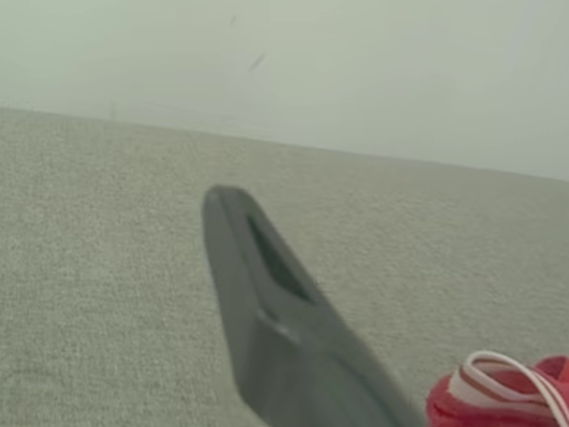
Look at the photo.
the spot at pixel (2, 377) camera depth (cm) ... 23.7
lens-to-spot at pixel (78, 31) distance (cm) ... 59.9
the spot at pixel (226, 52) depth beyond the spot at pixel (46, 250) (cm) ... 35.6
